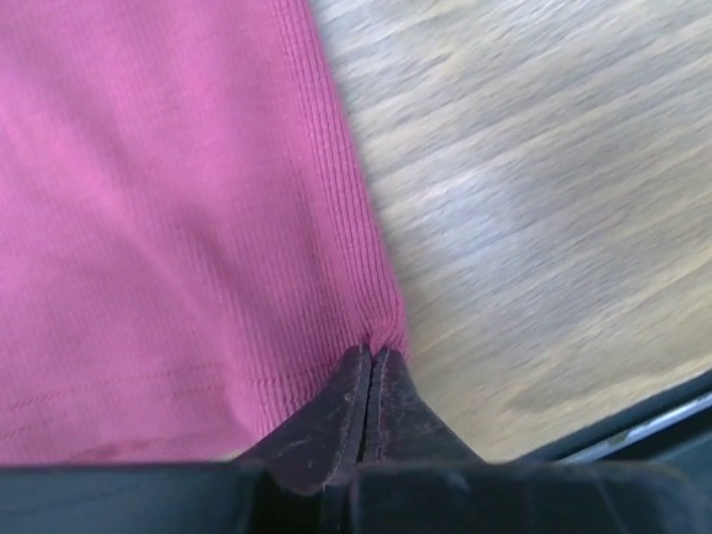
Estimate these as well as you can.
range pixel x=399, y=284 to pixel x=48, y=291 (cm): 8.7
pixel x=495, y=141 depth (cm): 14.4
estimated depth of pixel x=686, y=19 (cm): 13.9
